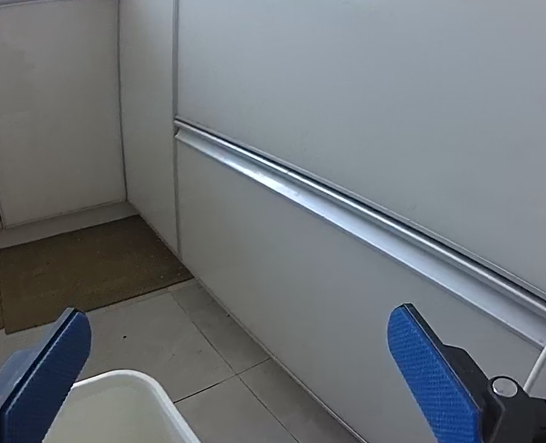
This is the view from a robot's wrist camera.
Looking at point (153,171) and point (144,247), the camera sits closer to point (153,171).
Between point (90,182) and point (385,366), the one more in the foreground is point (385,366).
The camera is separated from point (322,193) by 41.1cm.
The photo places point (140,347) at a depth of 68.1cm.
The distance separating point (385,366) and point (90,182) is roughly 92.3cm.
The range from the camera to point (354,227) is 38.7cm.
